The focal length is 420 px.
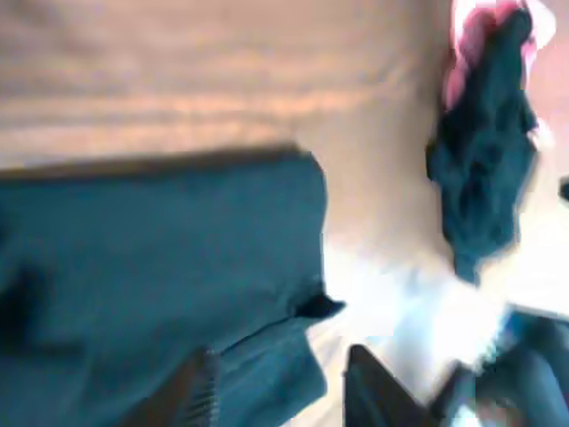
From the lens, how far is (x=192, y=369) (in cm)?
8.0

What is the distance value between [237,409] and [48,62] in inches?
8.54

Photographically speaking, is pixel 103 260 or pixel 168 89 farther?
pixel 168 89

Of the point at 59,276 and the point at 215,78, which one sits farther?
the point at 215,78

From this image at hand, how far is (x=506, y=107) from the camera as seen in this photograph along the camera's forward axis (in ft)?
1.625

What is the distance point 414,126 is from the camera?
44.2cm

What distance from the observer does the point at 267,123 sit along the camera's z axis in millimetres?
273

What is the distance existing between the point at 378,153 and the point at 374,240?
0.267ft

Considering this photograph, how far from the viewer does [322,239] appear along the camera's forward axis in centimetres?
29.8

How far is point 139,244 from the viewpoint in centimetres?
19.5

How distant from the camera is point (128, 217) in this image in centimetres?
19.1

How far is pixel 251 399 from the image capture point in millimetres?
267

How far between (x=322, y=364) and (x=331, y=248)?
0.097m

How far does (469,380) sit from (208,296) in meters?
0.491

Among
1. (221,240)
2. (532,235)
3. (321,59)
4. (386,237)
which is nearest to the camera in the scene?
(221,240)

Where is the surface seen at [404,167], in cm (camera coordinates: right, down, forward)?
(12.2, -4.7, 43.1)

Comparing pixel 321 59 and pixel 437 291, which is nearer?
pixel 321 59

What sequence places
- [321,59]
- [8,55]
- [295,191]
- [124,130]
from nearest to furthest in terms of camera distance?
[8,55] < [124,130] < [295,191] < [321,59]

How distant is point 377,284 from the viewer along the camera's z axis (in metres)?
0.404

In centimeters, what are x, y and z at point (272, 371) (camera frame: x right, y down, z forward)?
(-0.8, 10.7, 28.0)

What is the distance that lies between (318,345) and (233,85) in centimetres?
21.1

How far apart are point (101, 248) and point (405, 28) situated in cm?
36.1

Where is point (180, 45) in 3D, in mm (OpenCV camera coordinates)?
(-55, -89, 219)
